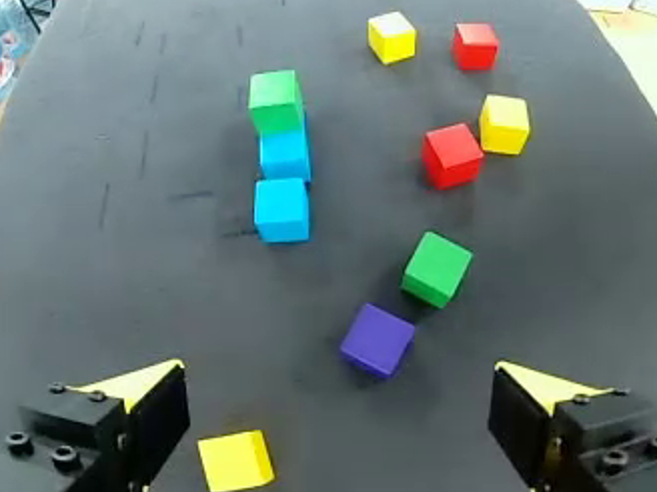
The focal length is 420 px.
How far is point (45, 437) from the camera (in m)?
0.059
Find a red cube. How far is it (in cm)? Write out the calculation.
Location: (453, 157)
Edges: (445, 129), (459, 183)
Apparent size = sqrt((459 - 445)**2 + (183 - 129)**2) = 56 px
Physical size ~ 3.8 cm
Distance = focal length * physical size / apparent size = 420 * 3.8 / 56 = 28.5 cm
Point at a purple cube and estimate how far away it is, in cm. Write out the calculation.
Location: (379, 337)
Edges: (363, 369), (390, 315)
Apparent size = sqrt((390 - 363)**2 + (369 - 315)**2) = 60 px
Physical size ~ 3.2 cm
Distance = focal length * physical size / apparent size = 420 * 3.2 / 60 = 22.4 cm
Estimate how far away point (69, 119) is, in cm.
34.9
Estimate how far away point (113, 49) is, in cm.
39.2
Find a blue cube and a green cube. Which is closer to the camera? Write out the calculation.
Blue cube: pixel (281, 197), depth ~ 25.7 cm
Green cube: pixel (435, 267), depth ~ 23.1 cm
Compare the depths: 23.1 < 25.7
Closer to the camera: green cube
